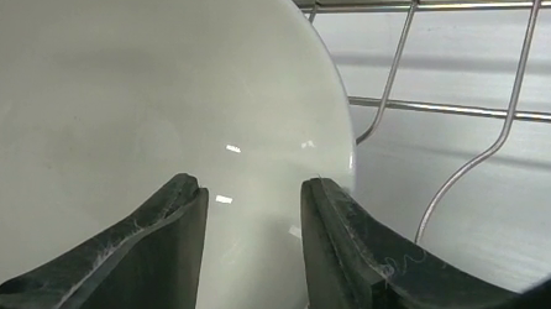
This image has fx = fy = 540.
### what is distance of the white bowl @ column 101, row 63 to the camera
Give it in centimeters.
15.8 cm

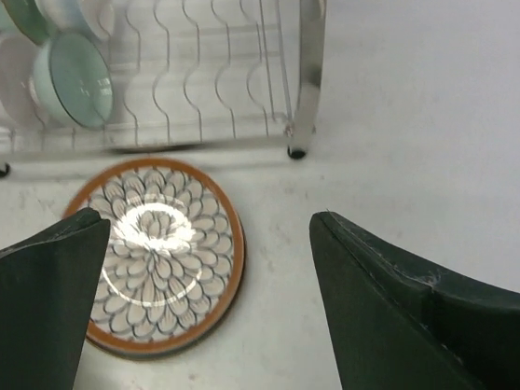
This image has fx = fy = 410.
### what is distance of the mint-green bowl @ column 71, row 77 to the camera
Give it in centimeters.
45.1 cm

